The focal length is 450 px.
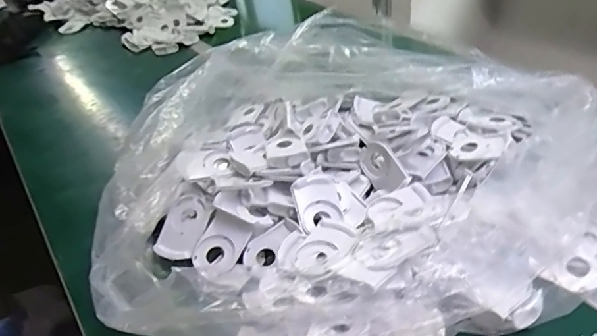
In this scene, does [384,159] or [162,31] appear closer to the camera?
[384,159]

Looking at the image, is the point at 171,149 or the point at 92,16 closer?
the point at 171,149

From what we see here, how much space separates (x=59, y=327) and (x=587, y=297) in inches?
48.58

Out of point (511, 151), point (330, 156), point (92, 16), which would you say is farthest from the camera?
point (92, 16)

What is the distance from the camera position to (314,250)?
1.698 feet

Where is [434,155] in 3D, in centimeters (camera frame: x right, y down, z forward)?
(19.0, -1.8, 61.0)

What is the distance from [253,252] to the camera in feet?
1.81

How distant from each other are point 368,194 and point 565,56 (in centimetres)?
157.4

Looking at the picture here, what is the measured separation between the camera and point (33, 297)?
49.52 inches

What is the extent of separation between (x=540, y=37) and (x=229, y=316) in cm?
183.8

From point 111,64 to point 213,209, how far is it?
0.71m

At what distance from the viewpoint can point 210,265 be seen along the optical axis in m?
0.56

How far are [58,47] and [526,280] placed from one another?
1385mm

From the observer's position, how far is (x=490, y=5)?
5.975ft

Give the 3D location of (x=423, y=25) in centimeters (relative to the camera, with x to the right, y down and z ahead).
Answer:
(51.4, -57.8, 182.1)

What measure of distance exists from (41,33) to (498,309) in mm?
1494

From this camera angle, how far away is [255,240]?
0.56 metres

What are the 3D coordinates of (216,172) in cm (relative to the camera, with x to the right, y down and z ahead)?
(-11.5, 0.9, 65.7)

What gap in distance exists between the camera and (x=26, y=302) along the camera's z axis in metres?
1.26

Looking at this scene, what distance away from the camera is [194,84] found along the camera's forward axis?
0.77 metres

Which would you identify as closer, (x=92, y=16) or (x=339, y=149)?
(x=339, y=149)

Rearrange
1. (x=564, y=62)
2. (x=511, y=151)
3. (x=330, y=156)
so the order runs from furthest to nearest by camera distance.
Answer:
(x=564, y=62)
(x=330, y=156)
(x=511, y=151)

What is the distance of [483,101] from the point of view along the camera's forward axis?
0.67 meters
